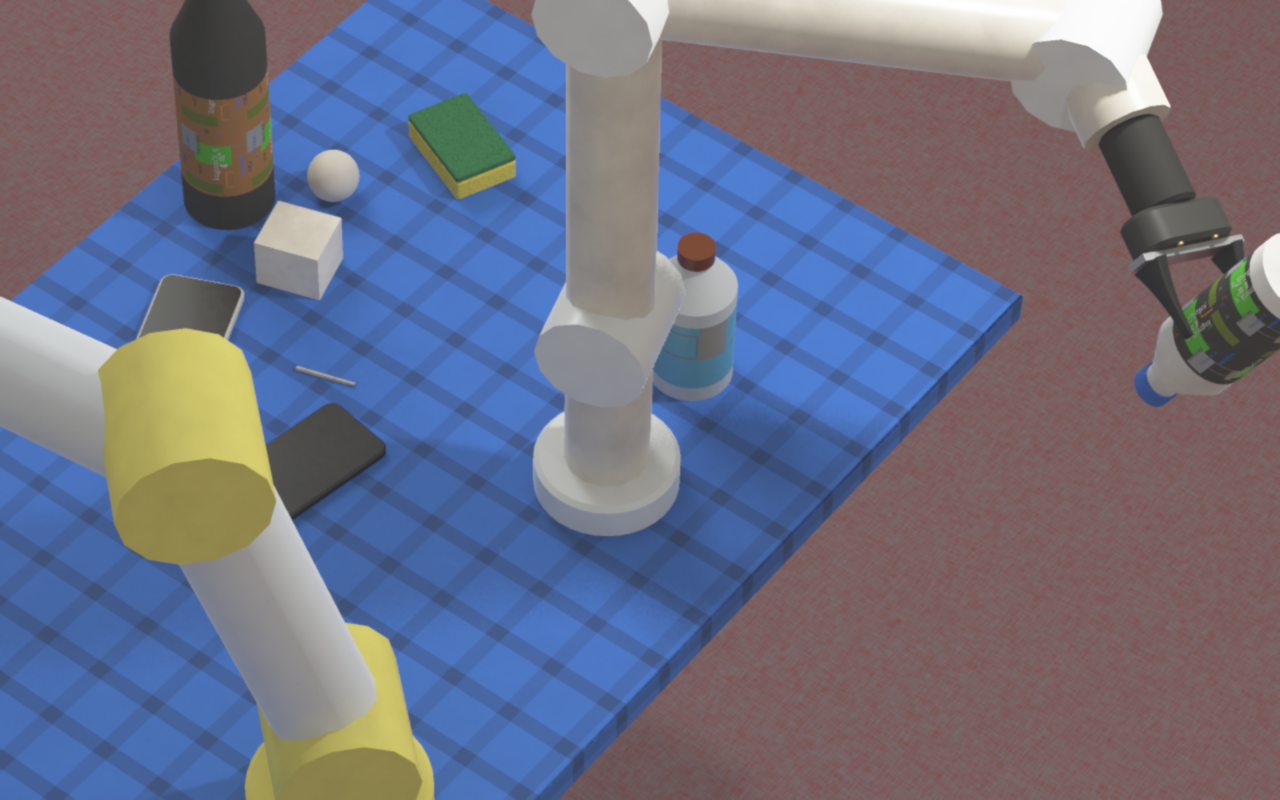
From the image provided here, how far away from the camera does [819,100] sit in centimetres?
458.8

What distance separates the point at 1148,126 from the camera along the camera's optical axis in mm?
2887

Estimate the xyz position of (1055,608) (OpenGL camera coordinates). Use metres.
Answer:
(0.415, -0.208, -4.122)

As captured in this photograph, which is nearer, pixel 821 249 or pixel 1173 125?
pixel 821 249

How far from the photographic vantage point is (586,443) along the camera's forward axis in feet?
10.30

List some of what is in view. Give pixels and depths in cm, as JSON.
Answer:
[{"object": "block", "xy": [298, 250], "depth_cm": 331.1}, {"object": "ball", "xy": [333, 175], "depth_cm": 338.1}]

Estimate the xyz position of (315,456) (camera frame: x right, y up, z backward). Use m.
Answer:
(-0.253, -0.044, -3.220)

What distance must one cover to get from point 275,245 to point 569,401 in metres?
0.33

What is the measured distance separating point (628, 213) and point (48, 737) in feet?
1.91

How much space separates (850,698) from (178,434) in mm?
1536

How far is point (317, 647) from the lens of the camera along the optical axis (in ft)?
9.22

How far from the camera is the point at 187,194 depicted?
11.094 ft

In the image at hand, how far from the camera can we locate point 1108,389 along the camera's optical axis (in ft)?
14.16

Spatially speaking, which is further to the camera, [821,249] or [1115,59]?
[821,249]

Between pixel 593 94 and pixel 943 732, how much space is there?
1.32m

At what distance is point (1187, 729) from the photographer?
402.6 cm

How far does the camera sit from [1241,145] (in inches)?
179.41

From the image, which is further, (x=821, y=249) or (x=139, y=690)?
(x=821, y=249)
